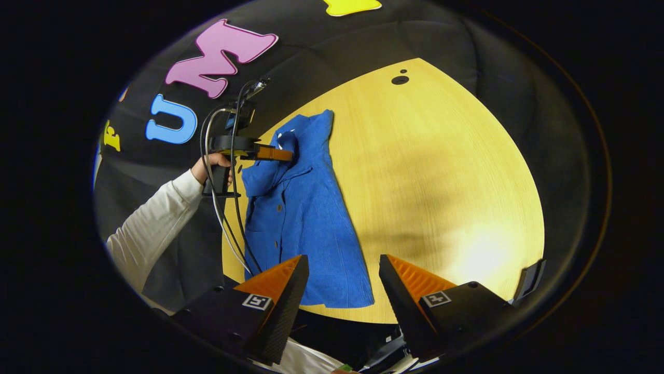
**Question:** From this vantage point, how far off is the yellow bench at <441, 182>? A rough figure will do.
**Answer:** Approx. 24 cm

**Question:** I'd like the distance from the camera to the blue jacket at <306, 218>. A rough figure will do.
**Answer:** Approx. 38 cm

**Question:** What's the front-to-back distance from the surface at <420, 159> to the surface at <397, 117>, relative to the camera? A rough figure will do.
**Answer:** Approx. 6 cm

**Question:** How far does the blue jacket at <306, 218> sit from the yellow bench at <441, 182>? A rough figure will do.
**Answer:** Approx. 29 cm

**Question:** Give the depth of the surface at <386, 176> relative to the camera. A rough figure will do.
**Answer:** Approx. 30 cm

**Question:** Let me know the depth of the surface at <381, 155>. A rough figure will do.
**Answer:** Approx. 32 cm

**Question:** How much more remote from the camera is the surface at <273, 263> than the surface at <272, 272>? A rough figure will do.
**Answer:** Approx. 29 cm

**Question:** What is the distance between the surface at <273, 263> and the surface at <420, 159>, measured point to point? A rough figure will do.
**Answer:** Approx. 46 cm

